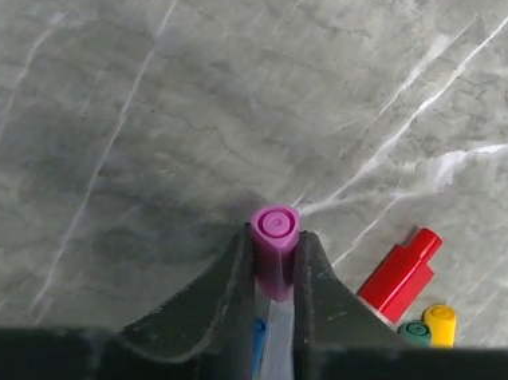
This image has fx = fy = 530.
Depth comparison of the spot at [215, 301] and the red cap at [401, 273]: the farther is the red cap at [401, 273].
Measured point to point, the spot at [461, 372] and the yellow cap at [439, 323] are one hundred eighty-two millimetres apart.
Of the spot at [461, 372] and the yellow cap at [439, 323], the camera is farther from the yellow cap at [439, 323].
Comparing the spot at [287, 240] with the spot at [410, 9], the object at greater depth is the spot at [410, 9].
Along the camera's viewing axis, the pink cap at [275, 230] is one hundred thirty-one millimetres out.
